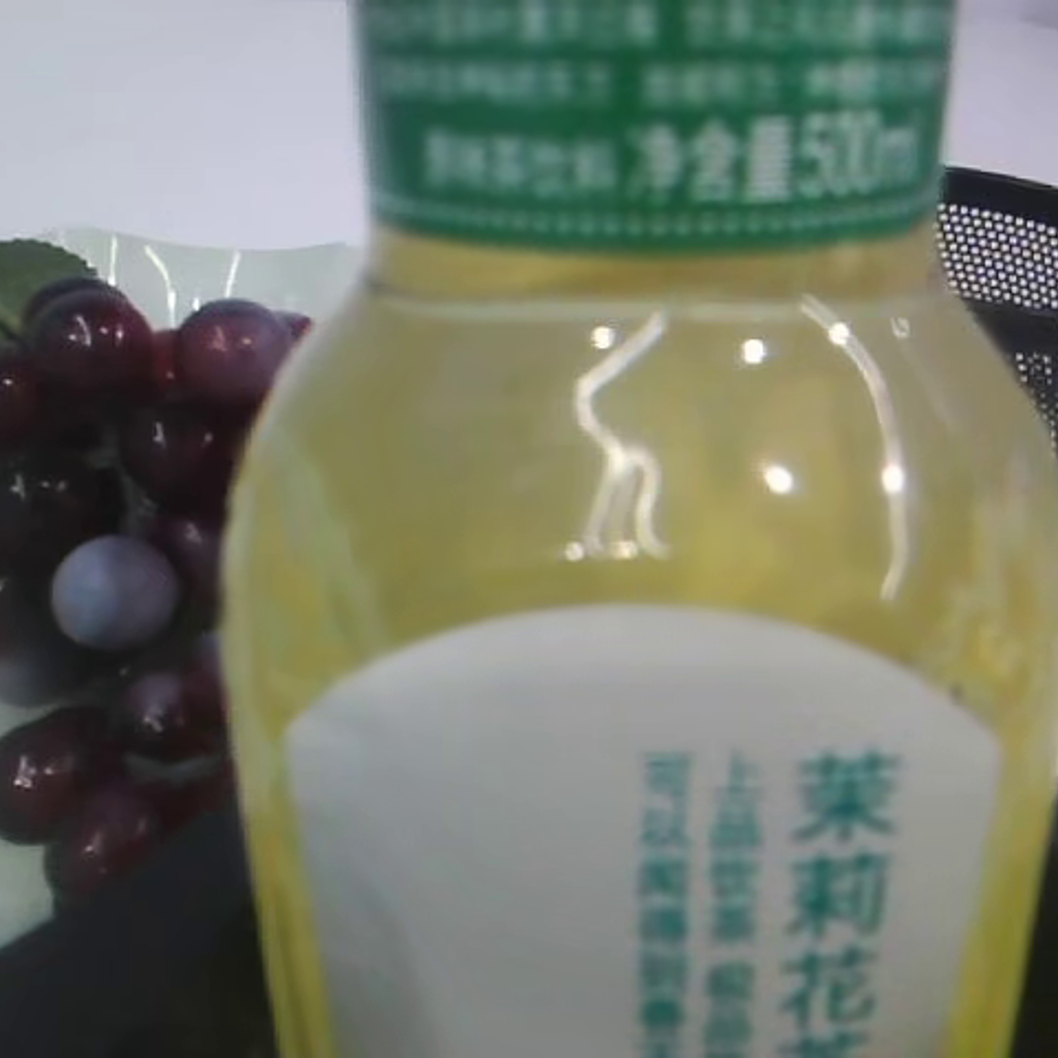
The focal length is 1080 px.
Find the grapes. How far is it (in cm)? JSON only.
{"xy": [78, 596], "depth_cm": 16.7}
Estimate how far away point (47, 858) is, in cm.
15.7
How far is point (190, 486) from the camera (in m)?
0.18
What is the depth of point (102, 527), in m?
0.18
